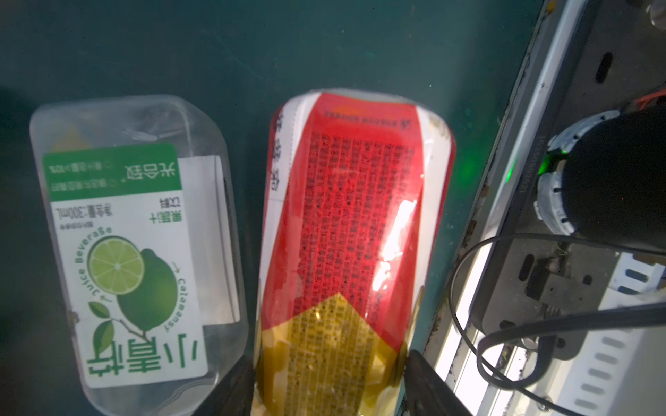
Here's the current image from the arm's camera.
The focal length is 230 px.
The front-to-back separation from the red bottle at pixel x=353, y=234 back to the point at x=174, y=352 is 2.9 centimetres.
From the camera's viewpoint, the closer of the point at x=220, y=230 and the point at x=587, y=130 is the point at x=220, y=230.
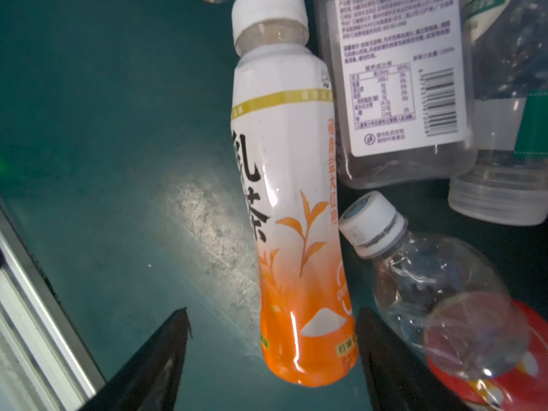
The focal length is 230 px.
The front-to-back separation from the point at x=290, y=269 back to the point at x=176, y=245 is 6.6 centimetres.
From the camera's viewpoint, the closer of the tea bottle at pixel x=293, y=213 and the point at x=4, y=226 is the tea bottle at pixel x=293, y=213.
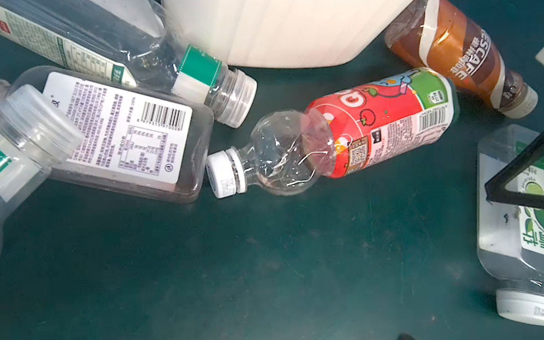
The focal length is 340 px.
The front-to-back separation from the point at x=277, y=145 back to the point at x=394, y=251 is 5.1 centimetres.
From the camera's viewpoint, the closer of the point at x=543, y=28 and the barcode-label bottle at pixel x=122, y=134 is the barcode-label bottle at pixel x=122, y=134.
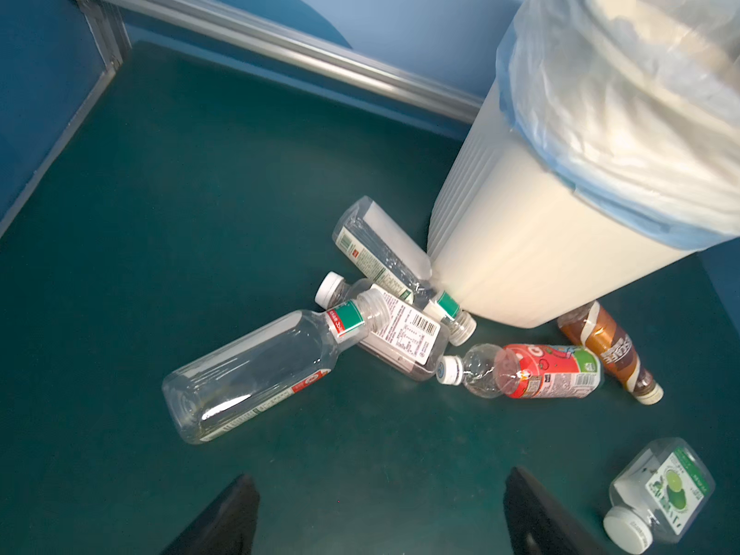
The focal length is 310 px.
The front-to-back separation from the point at x=373, y=400 back to the point at x=326, y=201 is 11.7 centimetres.
From the camera's viewpoint, the closer of the point at x=217, y=342 and the point at x=353, y=272 is the point at x=217, y=342.
